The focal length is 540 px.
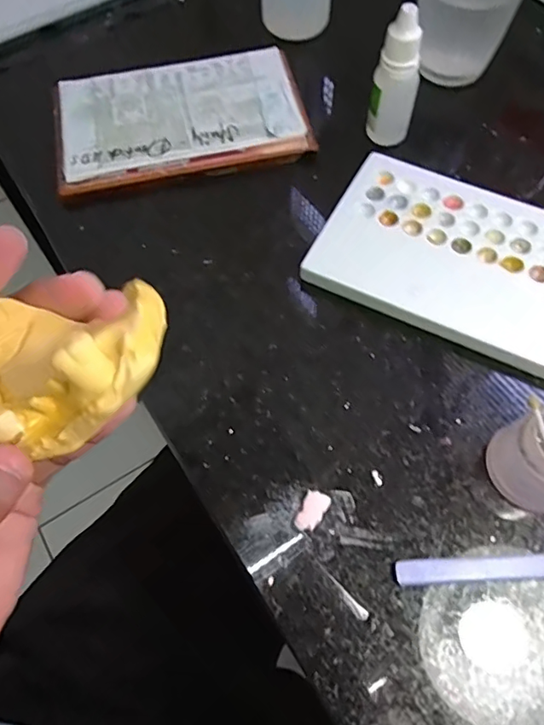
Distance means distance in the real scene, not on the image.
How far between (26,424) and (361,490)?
0.498 ft

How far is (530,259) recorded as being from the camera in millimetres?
280

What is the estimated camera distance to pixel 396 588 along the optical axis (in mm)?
221

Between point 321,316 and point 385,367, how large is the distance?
0.043 meters

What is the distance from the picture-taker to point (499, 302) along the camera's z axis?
27.3 centimetres

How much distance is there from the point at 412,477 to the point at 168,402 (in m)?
0.118

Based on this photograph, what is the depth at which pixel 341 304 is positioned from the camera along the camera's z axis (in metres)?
0.282

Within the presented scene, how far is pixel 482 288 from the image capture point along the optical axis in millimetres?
276

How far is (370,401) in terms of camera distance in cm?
25.9

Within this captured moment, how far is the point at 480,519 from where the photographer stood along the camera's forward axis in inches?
9.15

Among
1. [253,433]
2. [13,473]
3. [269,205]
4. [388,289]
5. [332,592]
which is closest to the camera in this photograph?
[13,473]

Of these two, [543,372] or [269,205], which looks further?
[269,205]

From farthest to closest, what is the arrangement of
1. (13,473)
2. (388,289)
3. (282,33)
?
(282,33)
(388,289)
(13,473)

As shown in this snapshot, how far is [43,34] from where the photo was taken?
1.543 feet

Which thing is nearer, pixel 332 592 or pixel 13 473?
pixel 13 473

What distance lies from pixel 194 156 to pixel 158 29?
273 mm

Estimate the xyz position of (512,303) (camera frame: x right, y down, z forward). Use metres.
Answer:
(0.122, -0.030, 0.272)

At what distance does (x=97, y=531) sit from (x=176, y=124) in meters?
0.316

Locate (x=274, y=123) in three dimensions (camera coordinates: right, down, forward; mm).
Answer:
(1, -143, 322)

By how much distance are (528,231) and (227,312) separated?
16.7 centimetres

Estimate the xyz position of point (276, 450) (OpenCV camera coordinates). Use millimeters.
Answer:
(2, 41, 250)

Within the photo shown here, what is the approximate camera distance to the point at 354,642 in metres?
0.213

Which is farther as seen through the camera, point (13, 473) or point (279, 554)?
point (279, 554)
